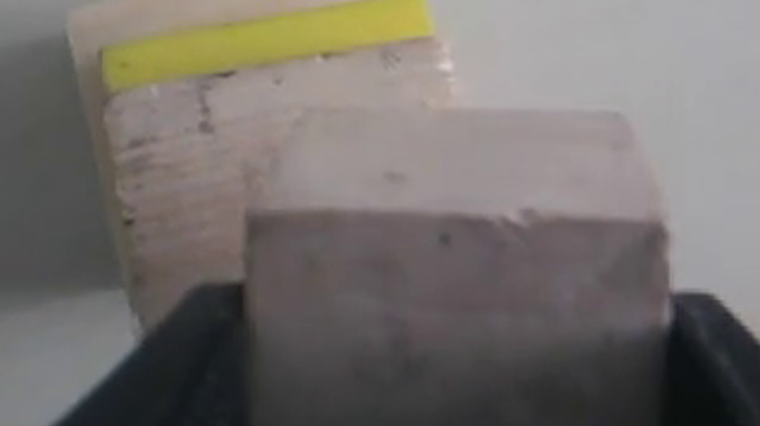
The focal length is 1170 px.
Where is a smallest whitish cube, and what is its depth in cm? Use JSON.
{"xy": [461, 265], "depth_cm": 10.5}
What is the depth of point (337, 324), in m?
0.11
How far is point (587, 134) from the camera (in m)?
0.13
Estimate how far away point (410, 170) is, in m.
0.12
